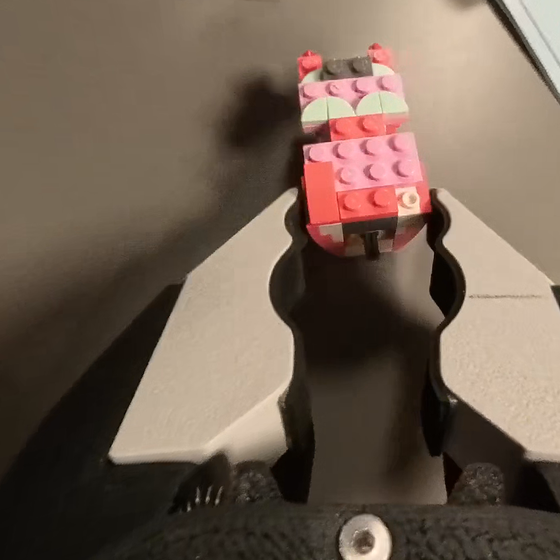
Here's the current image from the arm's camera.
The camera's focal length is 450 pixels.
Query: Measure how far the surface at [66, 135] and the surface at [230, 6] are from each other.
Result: 0.086 metres
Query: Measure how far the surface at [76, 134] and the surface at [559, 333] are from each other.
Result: 0.183 metres
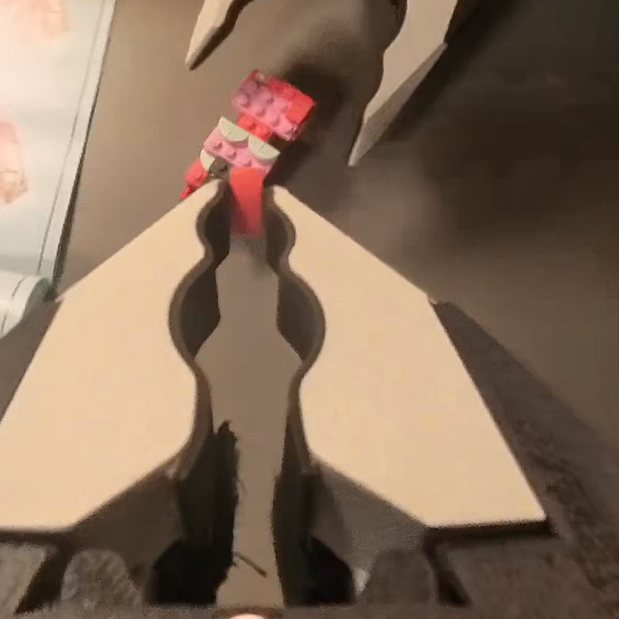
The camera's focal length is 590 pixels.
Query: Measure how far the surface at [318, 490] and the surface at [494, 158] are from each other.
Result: 0.292 metres
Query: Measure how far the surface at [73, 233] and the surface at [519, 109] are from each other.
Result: 0.252 metres
